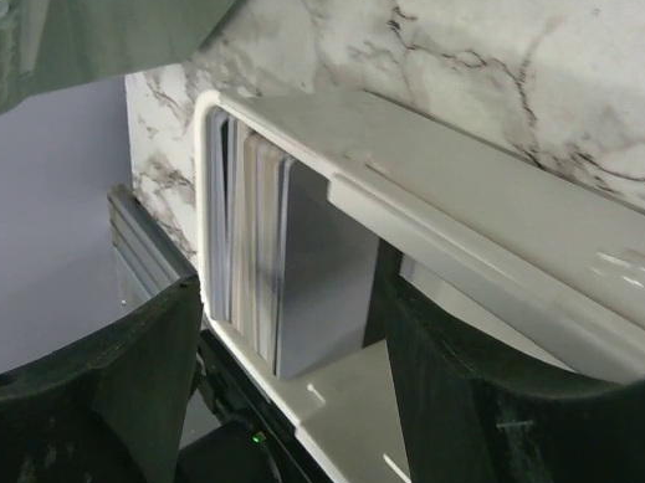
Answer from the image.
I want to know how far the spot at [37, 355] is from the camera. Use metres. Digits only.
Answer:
0.529
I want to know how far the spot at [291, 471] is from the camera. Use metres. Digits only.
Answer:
0.314
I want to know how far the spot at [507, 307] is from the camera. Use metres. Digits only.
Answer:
0.090
